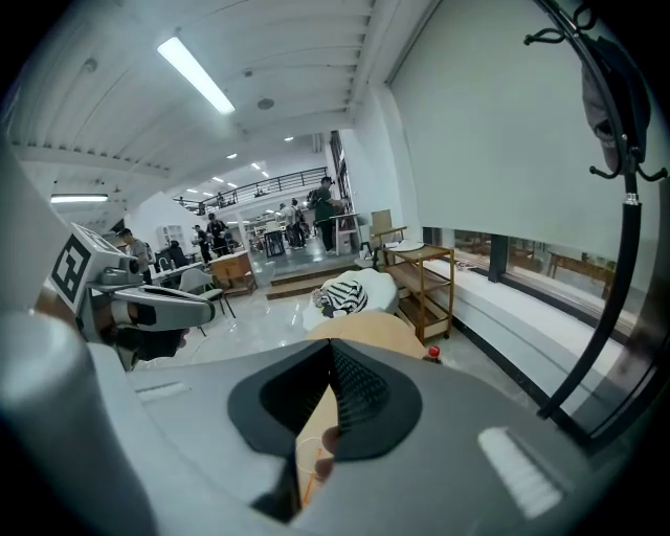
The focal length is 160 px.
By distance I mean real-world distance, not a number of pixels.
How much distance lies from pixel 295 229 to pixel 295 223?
0.236 m

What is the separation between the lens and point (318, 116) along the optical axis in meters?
3.772

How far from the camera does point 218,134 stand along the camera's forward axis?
10.233 ft

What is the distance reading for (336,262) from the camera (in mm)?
4354

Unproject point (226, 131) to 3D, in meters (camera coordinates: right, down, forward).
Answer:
(-2.933, -3.463, 3.145)

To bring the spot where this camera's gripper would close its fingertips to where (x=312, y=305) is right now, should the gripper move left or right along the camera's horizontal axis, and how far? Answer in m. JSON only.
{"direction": "left", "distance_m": 0.379}

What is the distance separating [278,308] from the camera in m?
3.379

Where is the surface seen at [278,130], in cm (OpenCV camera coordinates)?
(-162.8, -379.8, 384.1)

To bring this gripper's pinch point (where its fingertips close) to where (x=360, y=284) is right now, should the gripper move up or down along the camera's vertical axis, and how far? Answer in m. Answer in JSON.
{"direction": "down", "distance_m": 0.384}

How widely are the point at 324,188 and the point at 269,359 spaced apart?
523.9 cm

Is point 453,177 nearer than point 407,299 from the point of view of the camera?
Yes

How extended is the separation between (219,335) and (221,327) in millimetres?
317

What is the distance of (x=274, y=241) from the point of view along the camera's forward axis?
600.3 centimetres

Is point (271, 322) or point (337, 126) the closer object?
point (271, 322)

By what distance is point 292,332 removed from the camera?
2.537 metres

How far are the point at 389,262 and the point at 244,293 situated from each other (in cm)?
418.6

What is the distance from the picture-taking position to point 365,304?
2.308 m

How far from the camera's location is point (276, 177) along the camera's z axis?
18.581 ft

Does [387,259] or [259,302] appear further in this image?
[259,302]

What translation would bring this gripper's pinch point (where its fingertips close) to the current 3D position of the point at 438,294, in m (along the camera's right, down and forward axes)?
(1.504, 0.480, 1.893)

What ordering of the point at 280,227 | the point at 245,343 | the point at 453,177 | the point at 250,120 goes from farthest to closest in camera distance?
1. the point at 280,227
2. the point at 250,120
3. the point at 245,343
4. the point at 453,177

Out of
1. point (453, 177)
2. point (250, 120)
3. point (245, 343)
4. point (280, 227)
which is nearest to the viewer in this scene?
point (453, 177)

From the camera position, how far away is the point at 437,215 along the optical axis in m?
2.351

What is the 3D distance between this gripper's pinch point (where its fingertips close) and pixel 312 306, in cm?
280.4

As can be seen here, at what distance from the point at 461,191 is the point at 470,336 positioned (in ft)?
6.337

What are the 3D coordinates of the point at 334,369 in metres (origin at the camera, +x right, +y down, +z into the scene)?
(0.001, 0.075, 0.093)

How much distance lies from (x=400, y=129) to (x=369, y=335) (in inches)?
141.56
